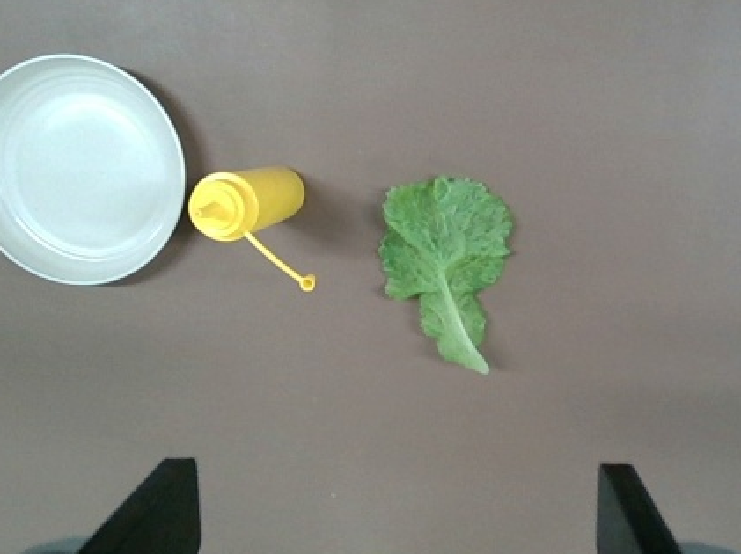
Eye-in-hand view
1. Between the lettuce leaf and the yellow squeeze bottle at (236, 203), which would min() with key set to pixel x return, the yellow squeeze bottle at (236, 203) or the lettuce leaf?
The yellow squeeze bottle.
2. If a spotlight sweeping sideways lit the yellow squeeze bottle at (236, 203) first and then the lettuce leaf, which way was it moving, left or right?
Right.
